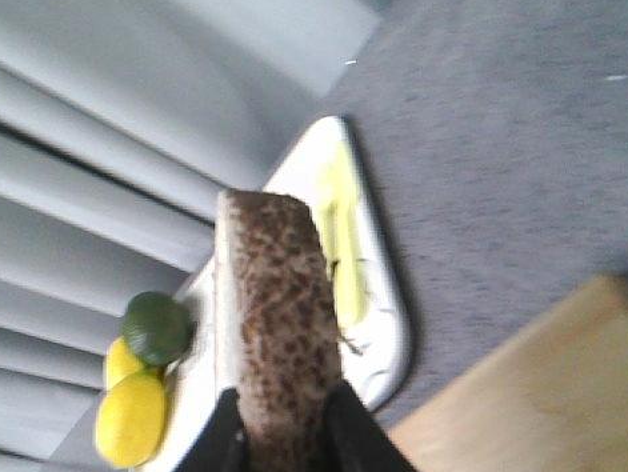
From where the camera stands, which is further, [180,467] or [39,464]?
[39,464]

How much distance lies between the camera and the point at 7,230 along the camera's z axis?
0.68 meters

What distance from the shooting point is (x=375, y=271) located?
414mm

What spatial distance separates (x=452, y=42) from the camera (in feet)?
1.47

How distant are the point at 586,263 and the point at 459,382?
76 mm

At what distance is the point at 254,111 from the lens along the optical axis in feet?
2.11

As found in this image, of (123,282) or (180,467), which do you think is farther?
(123,282)

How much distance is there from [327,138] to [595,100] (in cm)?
24.3

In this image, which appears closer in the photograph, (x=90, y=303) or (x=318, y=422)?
(x=318, y=422)

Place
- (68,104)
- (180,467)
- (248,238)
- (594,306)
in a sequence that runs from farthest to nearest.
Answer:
(68,104)
(594,306)
(248,238)
(180,467)

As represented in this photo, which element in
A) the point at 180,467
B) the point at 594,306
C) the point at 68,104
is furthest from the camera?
the point at 68,104

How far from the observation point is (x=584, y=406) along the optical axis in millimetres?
248

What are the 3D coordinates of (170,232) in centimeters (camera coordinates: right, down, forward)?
(-15.1, -0.4, 67.9)

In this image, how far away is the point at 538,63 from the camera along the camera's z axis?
0.37 m

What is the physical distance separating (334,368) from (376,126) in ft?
1.33

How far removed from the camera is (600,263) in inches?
11.26

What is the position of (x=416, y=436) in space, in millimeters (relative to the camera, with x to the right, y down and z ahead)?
(49, 96, 314)

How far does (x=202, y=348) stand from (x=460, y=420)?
355 millimetres

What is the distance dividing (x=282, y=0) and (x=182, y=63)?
10.9 centimetres

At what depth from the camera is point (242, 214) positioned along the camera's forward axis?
12.0cm

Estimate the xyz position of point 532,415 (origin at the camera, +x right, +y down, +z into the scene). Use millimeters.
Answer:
(87, 71, 265)

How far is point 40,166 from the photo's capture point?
0.61m
